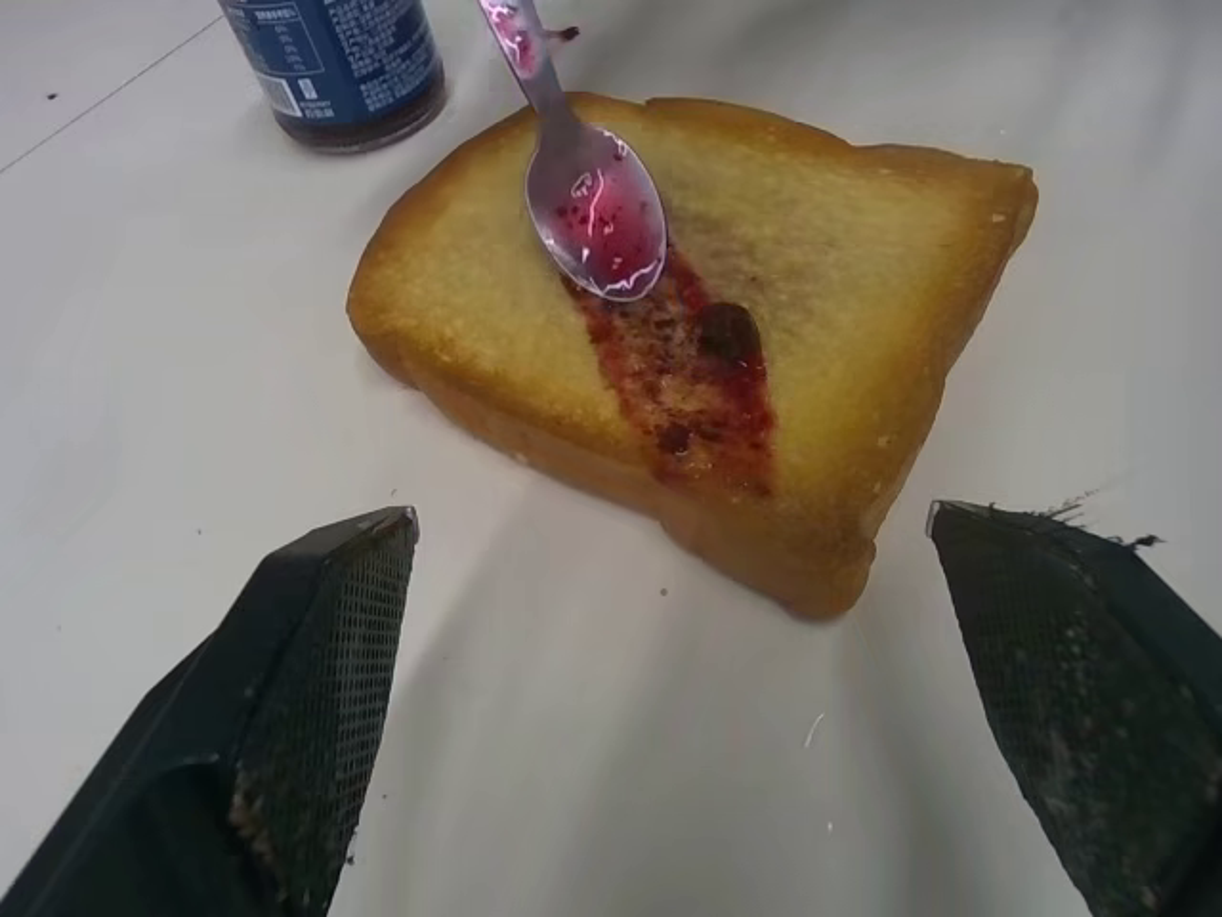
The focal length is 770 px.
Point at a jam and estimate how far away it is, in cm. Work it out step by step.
Pixel: (680, 352)
Endpoints: (621, 406), (761, 349)
Apparent size = sqrt((761 - 621)^2 + (406 - 349)^2) = 151 px
Real size: about 2.9 cm
Depth = focal length * real size / apparent size = 770 * 2.9 / 151 = 14.8 cm
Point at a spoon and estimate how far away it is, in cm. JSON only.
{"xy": [592, 191], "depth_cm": 15.9}
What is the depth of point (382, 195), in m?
0.228
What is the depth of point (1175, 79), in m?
0.210
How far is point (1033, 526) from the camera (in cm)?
8.2
